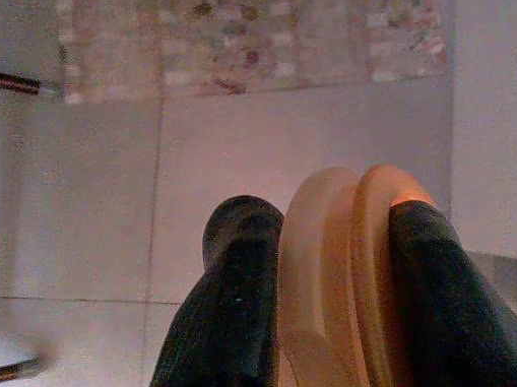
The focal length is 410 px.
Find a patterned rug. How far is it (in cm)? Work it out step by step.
Position in the image: (153, 27)
Edge pixels: (59, 30), (436, 9)
Apparent size = √((436 − 59)² + (30 − 9)²) = 378 px
Physical size ≈ 60.6 cm
Distance = focal length × physical size ÷ apparent size = 410 × 60.6 ÷ 378 = 65.7 cm
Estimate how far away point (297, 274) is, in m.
0.07
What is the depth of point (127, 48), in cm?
63.1
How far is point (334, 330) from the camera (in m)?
0.07
